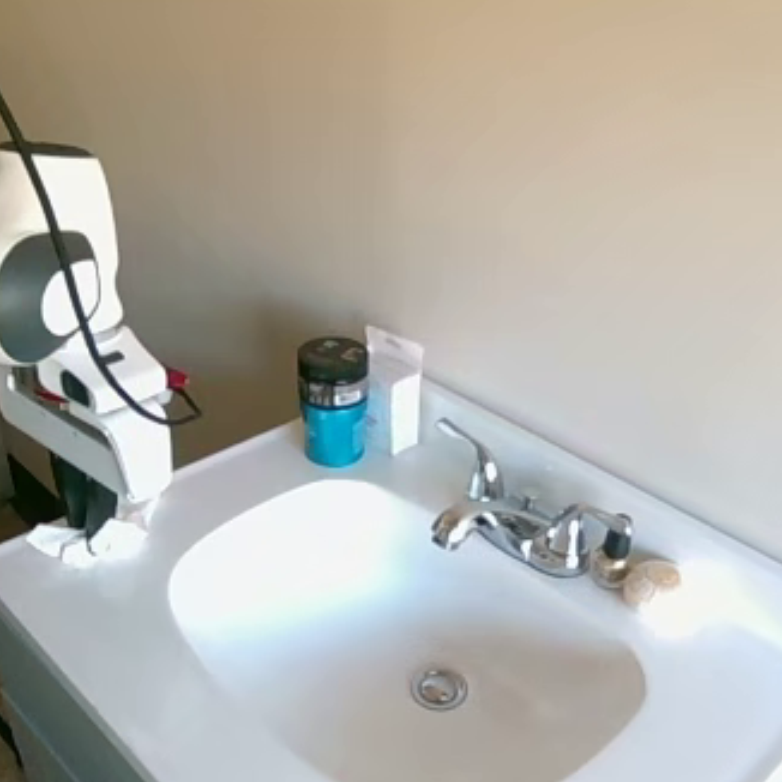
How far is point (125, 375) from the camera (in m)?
0.71
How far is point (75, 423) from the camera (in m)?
0.75
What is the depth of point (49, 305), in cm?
61.2
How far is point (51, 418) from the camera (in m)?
0.77
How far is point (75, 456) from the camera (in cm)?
76.9
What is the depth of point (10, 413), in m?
0.82
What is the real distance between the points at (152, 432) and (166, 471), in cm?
3.6
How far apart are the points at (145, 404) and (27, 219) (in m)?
0.16
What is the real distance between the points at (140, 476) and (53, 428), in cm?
10.7
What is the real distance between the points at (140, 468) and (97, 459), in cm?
4.8
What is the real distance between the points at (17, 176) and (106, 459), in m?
0.22
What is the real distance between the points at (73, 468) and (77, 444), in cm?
6.3
